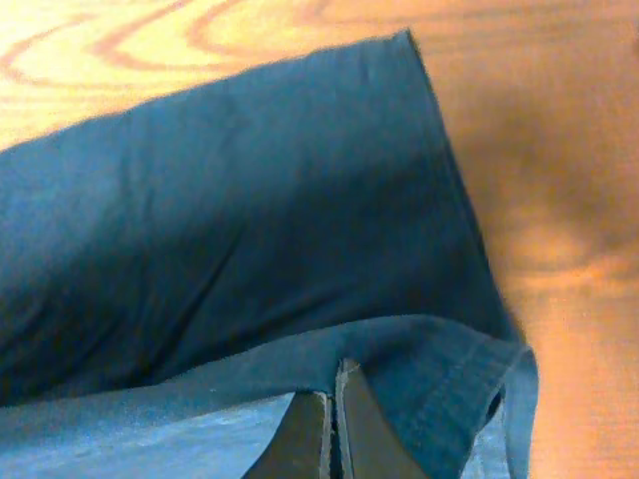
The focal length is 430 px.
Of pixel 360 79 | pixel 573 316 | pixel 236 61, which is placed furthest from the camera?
pixel 236 61

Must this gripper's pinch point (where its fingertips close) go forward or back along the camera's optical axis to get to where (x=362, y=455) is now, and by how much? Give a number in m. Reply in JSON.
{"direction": "back", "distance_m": 0.035}

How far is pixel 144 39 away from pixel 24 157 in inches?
6.22

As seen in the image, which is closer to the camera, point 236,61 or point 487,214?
point 487,214

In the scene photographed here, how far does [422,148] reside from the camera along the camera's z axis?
330 millimetres

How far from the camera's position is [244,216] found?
0.352 meters

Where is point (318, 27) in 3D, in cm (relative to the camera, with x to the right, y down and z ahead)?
(0.0, -18.1, 36.7)

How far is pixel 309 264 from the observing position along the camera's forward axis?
0.333 m

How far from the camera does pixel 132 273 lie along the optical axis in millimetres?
363

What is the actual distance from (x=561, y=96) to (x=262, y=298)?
0.271m

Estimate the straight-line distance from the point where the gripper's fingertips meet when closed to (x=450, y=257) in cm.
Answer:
23.6

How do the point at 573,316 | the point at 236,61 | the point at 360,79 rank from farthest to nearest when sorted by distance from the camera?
the point at 236,61 → the point at 360,79 → the point at 573,316

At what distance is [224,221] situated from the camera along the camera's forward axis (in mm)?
354

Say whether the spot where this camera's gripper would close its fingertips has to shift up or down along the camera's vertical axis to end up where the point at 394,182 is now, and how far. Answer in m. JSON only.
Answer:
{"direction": "up", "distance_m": 0.078}

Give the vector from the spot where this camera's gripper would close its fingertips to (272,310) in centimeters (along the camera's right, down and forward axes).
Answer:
(-3.8, 2.0, 23.7)

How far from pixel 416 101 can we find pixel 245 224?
167mm

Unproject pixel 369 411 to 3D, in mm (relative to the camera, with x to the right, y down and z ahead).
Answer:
(8, 28, 71)

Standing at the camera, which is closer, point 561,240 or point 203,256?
point 561,240

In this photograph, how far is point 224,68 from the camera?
0.380 meters

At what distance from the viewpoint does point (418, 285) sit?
31.3cm

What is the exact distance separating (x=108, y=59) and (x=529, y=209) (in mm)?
393

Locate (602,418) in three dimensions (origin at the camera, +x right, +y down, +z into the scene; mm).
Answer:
(184, 116, 273)

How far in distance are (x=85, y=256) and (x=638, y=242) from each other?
1.403 ft

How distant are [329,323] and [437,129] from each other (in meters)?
0.169

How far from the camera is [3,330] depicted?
379mm

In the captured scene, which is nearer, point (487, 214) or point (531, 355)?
point (531, 355)

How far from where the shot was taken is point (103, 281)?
0.367 meters
